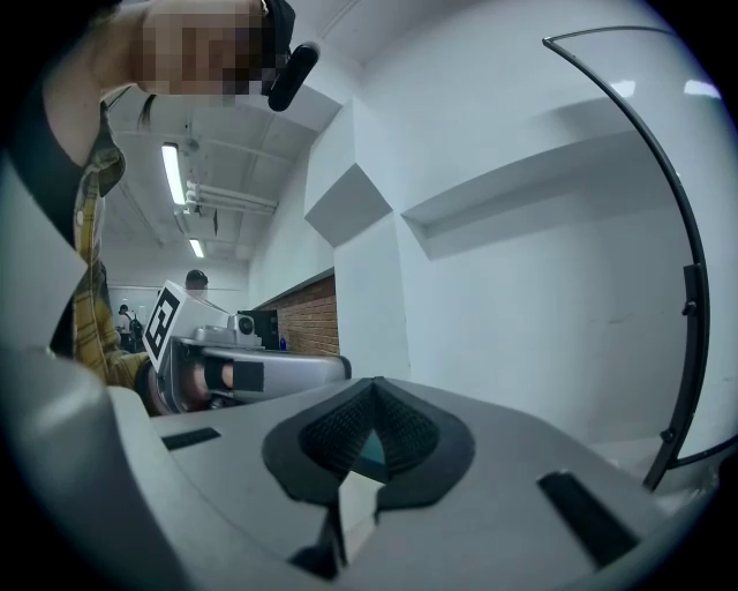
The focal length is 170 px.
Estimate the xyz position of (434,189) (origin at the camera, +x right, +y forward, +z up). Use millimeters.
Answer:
(190, 467, 314)

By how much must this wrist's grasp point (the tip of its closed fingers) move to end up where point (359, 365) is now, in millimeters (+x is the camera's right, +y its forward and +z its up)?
(-43, 560, -235)

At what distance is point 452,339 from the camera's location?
1.893 feet

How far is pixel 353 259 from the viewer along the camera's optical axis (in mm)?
706

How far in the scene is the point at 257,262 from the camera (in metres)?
2.874

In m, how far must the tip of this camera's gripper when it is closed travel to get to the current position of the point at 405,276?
0.462

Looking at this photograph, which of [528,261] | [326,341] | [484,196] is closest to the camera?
[528,261]

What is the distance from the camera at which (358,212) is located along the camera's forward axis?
61.8cm

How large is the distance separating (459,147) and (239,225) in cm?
374.2

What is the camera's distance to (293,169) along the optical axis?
5.734ft

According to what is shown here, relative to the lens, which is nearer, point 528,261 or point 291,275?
point 528,261

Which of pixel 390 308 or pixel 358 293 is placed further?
pixel 358 293

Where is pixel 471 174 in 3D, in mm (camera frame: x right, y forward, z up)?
(269, 381, 321)

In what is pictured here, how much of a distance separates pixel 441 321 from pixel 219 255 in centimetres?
526.6

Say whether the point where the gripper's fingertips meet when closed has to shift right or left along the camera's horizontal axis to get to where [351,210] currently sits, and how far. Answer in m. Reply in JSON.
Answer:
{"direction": "left", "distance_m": 0.071}

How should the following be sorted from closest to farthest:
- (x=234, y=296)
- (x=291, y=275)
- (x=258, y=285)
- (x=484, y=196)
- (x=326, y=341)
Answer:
(x=484, y=196) < (x=326, y=341) < (x=291, y=275) < (x=258, y=285) < (x=234, y=296)

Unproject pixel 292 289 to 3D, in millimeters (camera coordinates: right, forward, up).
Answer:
(-708, 1475, 38)

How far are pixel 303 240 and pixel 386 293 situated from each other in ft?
3.276

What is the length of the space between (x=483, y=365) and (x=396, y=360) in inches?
11.55

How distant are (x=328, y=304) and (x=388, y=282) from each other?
0.770 meters

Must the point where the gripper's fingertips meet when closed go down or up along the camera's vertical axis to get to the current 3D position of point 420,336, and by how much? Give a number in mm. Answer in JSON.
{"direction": "down", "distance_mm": 89}

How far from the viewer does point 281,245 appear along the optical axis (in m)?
1.724

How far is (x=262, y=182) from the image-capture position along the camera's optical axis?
196.0cm

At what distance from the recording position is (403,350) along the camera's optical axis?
52.2 centimetres

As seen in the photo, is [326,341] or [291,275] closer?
[326,341]

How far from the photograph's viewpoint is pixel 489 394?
1.519 feet

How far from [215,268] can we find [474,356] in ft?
17.989
